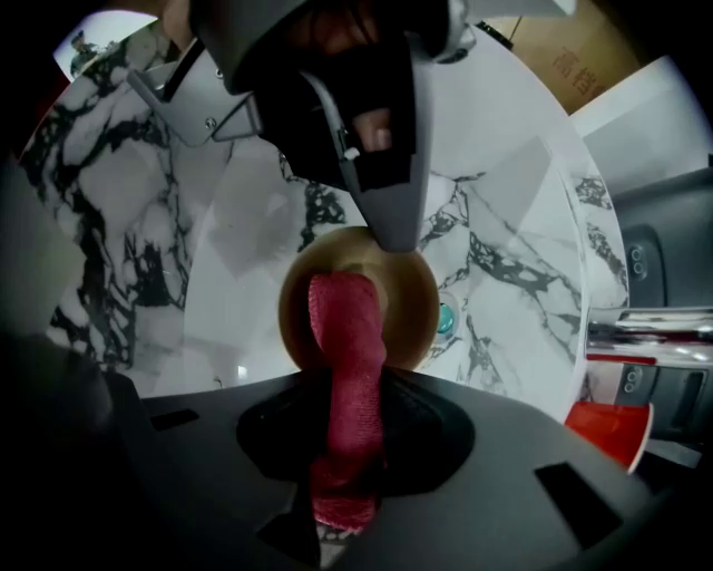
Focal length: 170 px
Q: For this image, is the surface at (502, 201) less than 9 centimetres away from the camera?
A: No
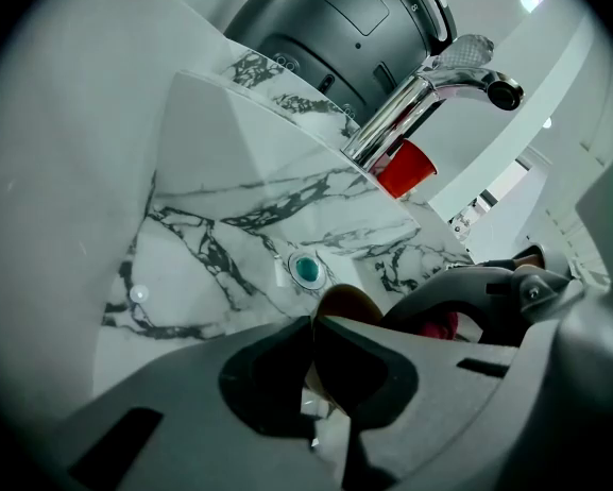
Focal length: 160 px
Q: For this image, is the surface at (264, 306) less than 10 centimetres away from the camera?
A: No
